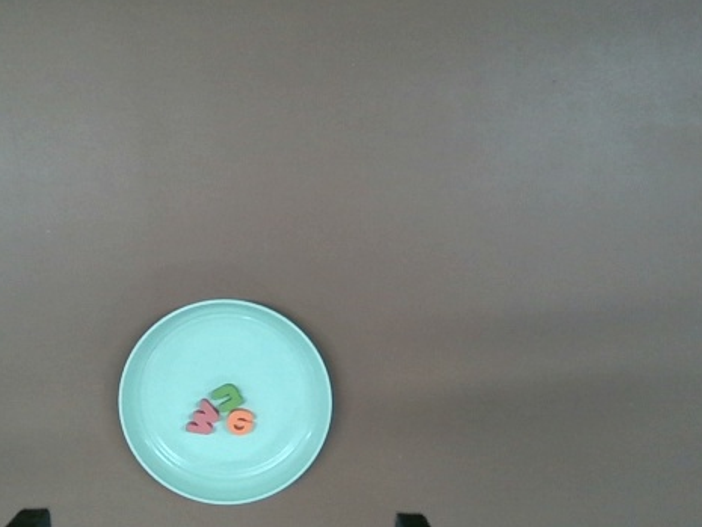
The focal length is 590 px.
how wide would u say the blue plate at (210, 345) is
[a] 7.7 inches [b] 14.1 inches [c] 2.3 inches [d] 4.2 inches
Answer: a
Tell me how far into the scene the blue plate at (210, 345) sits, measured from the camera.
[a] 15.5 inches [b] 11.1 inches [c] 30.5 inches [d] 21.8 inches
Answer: d
